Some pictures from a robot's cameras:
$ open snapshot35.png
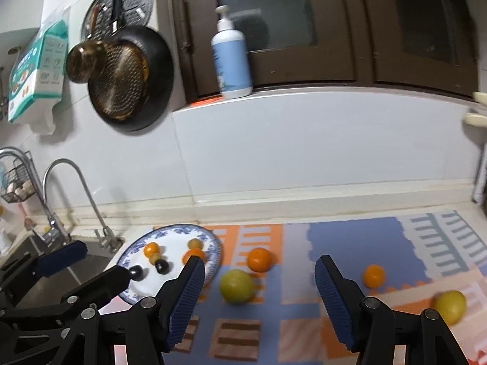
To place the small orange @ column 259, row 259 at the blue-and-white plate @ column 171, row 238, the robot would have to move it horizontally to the left in the image.
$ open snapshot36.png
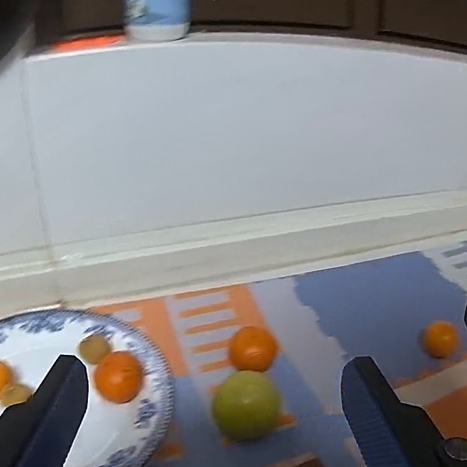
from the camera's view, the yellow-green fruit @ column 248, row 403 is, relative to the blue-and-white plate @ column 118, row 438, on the right.
